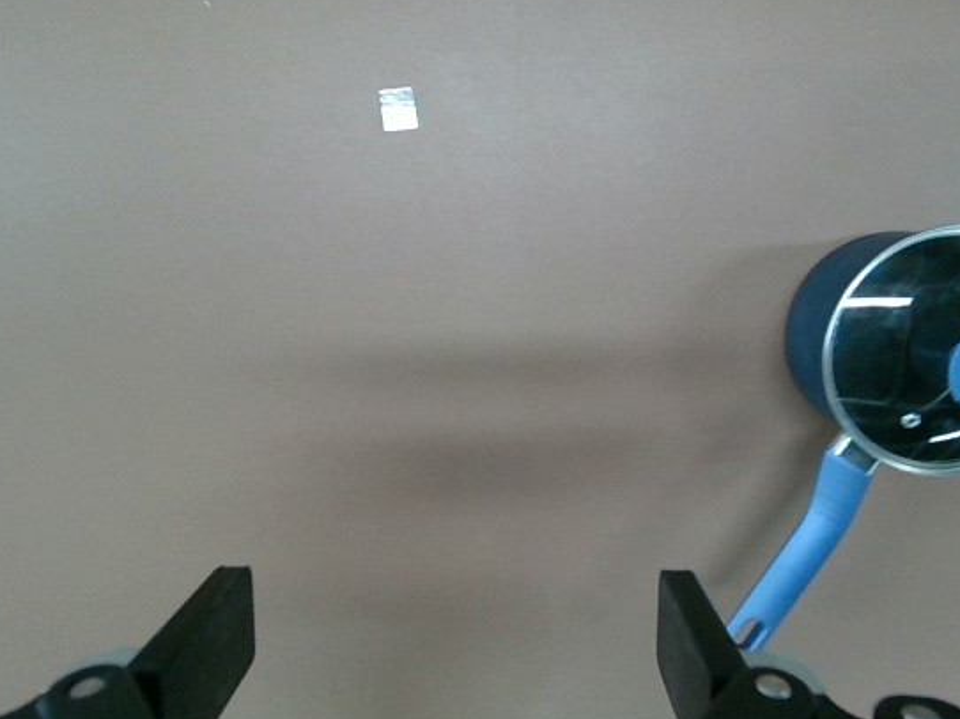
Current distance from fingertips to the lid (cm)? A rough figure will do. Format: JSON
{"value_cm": 42}
